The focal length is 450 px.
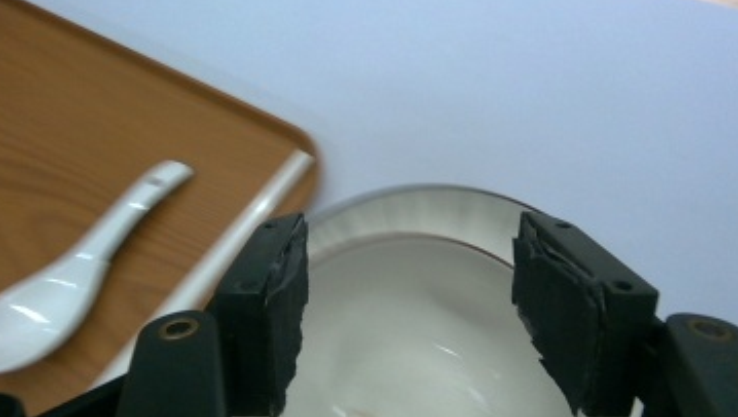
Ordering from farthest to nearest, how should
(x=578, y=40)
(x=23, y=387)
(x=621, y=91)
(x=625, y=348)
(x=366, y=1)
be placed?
(x=366, y=1) → (x=578, y=40) → (x=621, y=91) → (x=23, y=387) → (x=625, y=348)

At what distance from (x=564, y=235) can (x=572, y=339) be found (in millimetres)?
21

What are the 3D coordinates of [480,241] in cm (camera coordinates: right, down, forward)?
(5.3, 1.6, 21.4)

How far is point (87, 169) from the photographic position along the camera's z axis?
27.3cm

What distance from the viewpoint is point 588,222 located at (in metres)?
0.230

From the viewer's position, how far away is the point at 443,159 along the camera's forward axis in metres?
0.257

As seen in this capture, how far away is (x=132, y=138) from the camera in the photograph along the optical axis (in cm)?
28.1

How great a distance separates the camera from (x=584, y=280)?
2.95 inches

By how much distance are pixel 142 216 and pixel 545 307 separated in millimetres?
232

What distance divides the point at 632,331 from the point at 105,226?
246mm

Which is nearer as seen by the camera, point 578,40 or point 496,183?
point 496,183

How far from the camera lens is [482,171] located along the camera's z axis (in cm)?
25.1

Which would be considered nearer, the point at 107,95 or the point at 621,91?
the point at 621,91

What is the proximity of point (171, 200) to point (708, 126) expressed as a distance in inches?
12.17

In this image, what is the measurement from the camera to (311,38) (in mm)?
316

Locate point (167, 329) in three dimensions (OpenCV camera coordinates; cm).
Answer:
(-3.1, 1.8, 6.8)

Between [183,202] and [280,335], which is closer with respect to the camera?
[280,335]

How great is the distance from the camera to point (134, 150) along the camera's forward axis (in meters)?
0.276

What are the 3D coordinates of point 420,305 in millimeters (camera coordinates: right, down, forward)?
(23, 44, 203)

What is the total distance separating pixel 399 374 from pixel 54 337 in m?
0.162

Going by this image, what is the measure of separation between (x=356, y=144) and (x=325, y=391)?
0.140 metres

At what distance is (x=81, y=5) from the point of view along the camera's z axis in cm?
35.9

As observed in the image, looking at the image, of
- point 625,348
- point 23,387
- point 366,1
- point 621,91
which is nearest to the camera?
point 625,348
